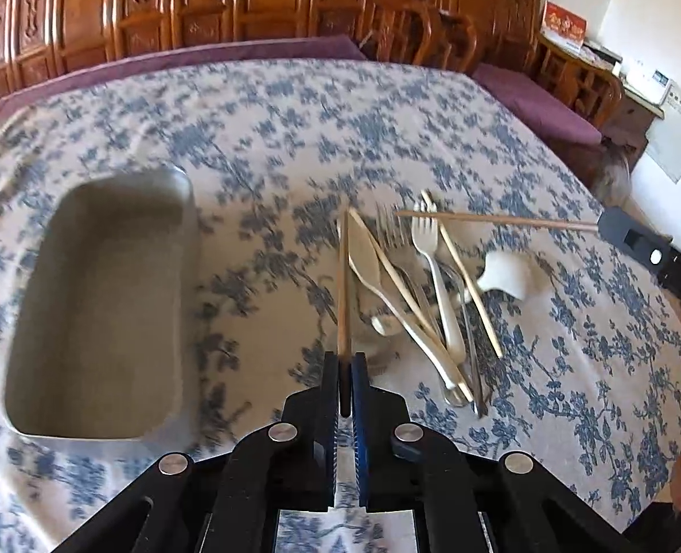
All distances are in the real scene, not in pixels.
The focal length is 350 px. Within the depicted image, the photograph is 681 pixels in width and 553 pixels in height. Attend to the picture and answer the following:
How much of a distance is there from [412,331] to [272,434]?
176mm

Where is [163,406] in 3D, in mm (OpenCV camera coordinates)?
(-114, 83, 195)

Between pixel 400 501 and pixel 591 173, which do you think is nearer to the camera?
pixel 400 501

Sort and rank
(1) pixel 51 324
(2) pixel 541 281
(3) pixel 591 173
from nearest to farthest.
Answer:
(1) pixel 51 324 → (2) pixel 541 281 → (3) pixel 591 173

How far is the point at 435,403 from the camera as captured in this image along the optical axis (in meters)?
0.22

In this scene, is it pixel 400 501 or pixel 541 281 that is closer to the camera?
pixel 400 501

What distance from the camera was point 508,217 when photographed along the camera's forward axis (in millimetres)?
352

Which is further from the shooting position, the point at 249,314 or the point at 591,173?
the point at 591,173

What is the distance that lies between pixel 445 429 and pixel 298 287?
0.15 meters

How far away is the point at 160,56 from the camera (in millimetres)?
870

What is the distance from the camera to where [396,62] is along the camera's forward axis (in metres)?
0.86

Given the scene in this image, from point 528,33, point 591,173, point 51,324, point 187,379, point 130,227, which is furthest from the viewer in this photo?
point 528,33

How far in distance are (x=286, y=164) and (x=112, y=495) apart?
0.34 meters

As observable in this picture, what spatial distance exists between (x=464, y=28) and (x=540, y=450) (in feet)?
3.05

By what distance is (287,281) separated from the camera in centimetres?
26.8

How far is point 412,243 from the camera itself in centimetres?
31.0

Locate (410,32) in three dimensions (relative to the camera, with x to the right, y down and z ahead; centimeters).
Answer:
(18.3, -64.7, 76.2)

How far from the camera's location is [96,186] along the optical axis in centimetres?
24.2

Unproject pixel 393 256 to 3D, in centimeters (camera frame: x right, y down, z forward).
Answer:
(4.5, -1.7, 29.9)

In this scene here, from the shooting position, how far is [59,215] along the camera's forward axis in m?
0.22

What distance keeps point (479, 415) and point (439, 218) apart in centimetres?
19.0

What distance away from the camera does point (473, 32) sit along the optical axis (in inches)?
26.62

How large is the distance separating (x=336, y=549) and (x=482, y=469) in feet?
0.48
